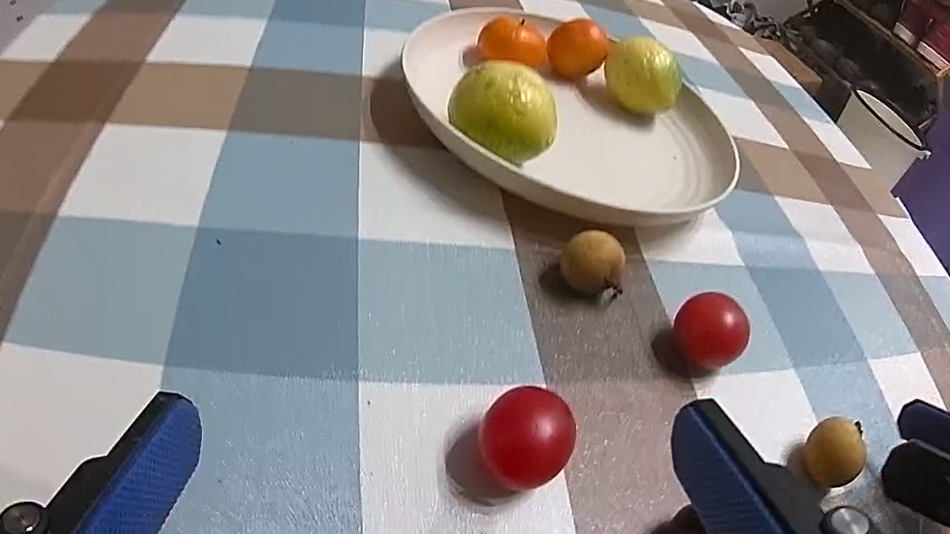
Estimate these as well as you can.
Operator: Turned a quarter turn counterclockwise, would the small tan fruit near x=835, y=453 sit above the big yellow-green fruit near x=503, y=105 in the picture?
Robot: yes
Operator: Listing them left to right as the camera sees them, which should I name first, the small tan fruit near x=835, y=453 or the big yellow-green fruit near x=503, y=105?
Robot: the big yellow-green fruit
